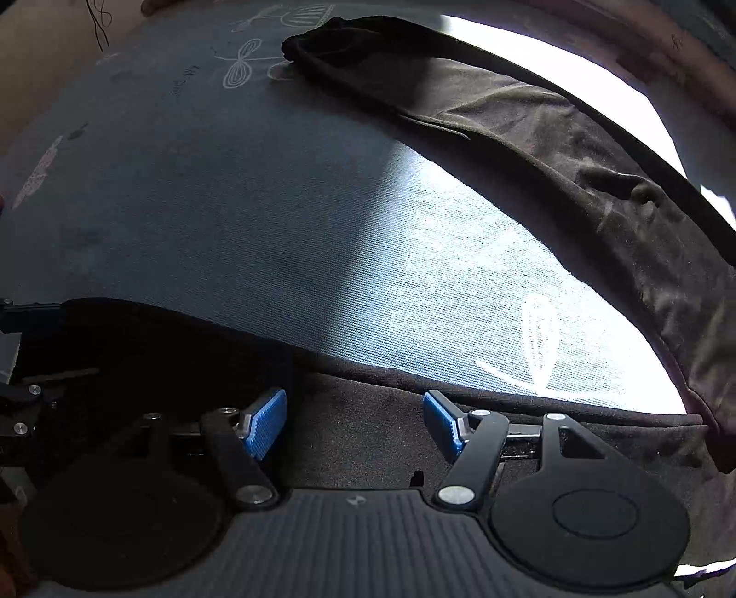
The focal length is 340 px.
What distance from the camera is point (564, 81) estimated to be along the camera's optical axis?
30.8 cm

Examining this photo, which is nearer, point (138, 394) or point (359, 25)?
point (138, 394)

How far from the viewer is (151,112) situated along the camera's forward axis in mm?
293

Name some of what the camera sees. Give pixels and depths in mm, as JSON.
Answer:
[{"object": "sheet", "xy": [460, 275], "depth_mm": 213}]

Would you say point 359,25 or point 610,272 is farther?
point 359,25

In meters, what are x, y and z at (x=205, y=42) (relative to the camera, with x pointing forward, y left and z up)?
(0.359, 0.238, 0.419)

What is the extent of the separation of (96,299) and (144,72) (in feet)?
1.334

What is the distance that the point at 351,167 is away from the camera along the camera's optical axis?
0.246 metres

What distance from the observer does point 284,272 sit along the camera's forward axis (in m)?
0.215

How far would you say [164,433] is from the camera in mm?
78

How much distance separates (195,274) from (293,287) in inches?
2.86

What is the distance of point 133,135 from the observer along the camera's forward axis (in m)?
0.280

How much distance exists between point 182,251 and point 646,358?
1.161 ft

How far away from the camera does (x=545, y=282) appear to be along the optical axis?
0.213 metres

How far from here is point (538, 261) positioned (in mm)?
218

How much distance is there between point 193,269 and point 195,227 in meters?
0.037

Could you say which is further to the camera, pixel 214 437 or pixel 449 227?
pixel 449 227

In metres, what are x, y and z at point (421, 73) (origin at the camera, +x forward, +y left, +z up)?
(0.297, -0.064, 0.259)
